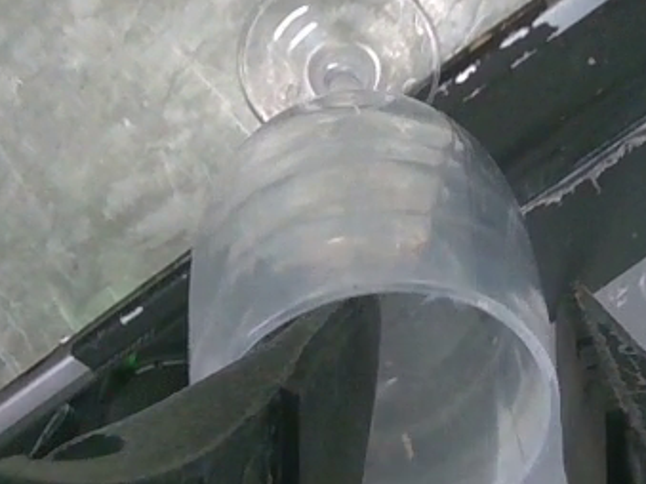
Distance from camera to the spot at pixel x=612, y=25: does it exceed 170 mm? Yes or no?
yes

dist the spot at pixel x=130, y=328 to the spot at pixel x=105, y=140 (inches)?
3.1

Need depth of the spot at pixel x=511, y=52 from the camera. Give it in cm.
28.4

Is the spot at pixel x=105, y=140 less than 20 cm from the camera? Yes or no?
no

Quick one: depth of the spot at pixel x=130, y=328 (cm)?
34.2

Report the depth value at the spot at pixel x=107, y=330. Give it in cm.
34.3

